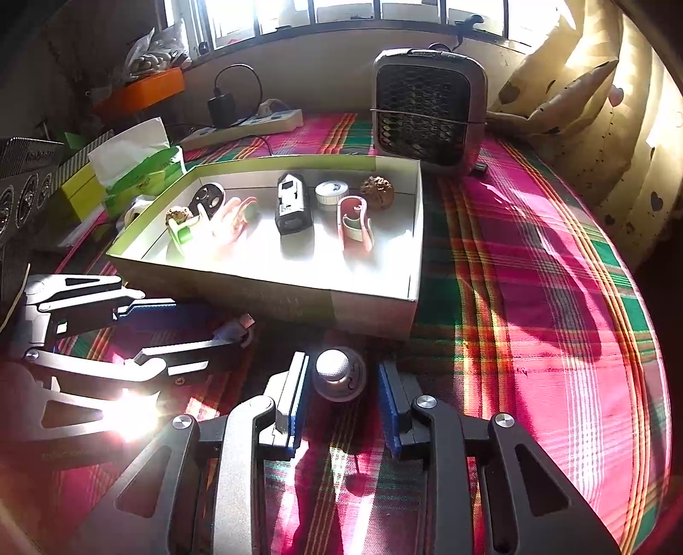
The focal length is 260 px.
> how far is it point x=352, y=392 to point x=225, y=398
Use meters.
Approx. 0.069m.
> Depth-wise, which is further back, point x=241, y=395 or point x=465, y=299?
Point x=465, y=299.
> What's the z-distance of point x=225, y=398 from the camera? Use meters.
Approx. 0.120m.
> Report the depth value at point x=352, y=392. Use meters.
Approx. 0.104m.
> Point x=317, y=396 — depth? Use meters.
Approx. 0.119m.
